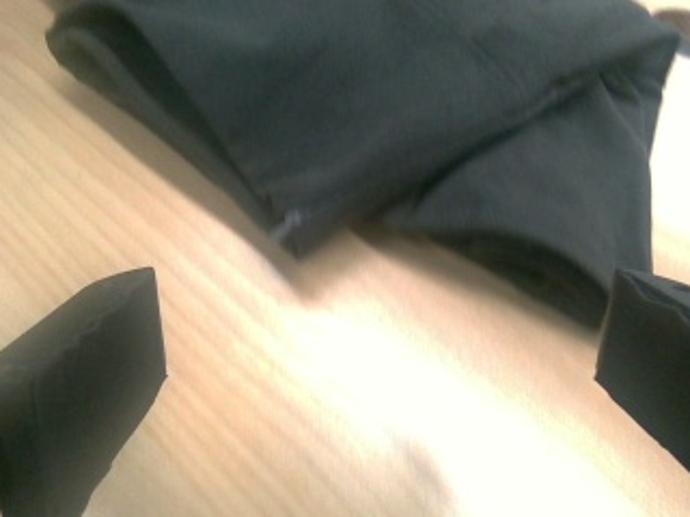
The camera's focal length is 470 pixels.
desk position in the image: x=313, y=378
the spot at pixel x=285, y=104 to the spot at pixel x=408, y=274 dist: 9 cm.
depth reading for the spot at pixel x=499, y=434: 16 cm.
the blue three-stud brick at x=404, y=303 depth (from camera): Not in the image.
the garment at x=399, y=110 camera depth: 20 cm.
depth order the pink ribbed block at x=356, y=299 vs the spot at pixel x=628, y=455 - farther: Not in this picture.
